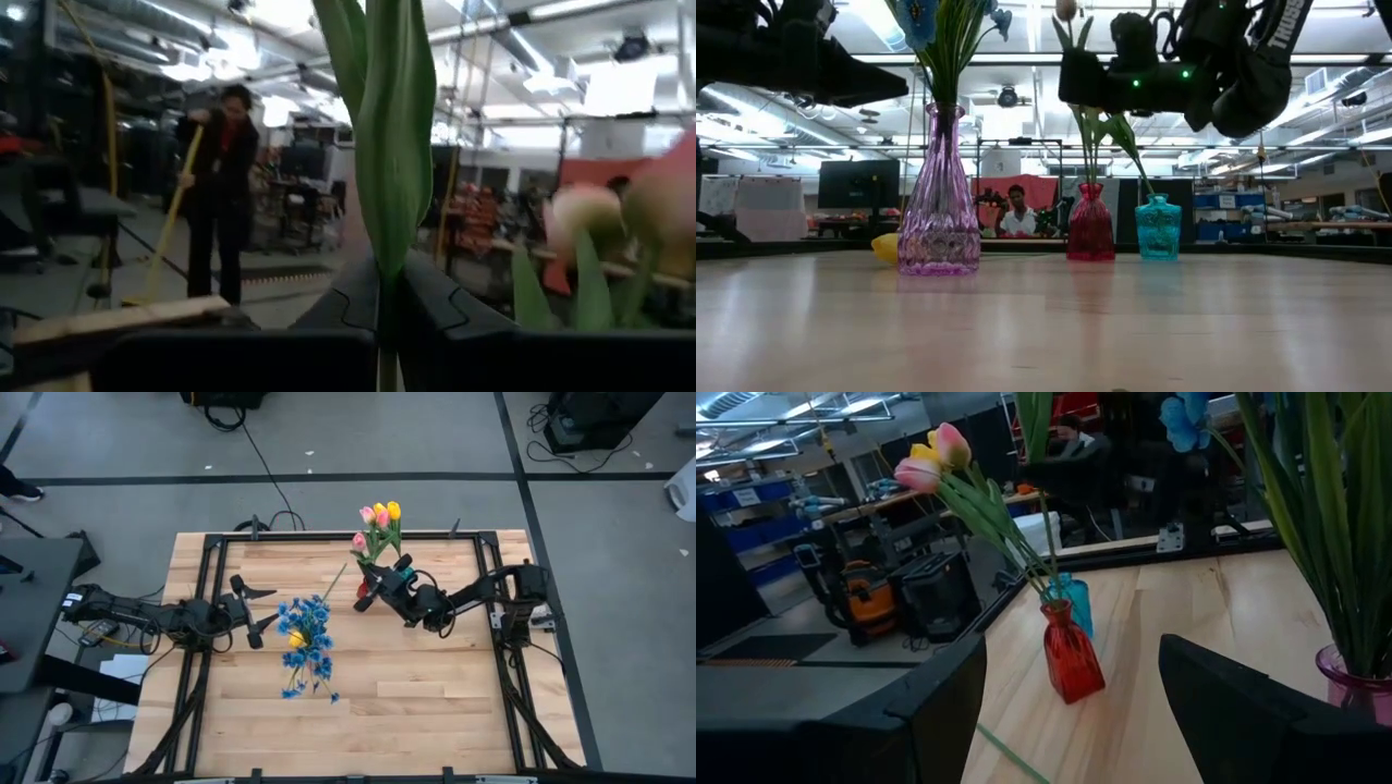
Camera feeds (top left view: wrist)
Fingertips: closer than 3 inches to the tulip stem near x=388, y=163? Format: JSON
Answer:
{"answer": true}
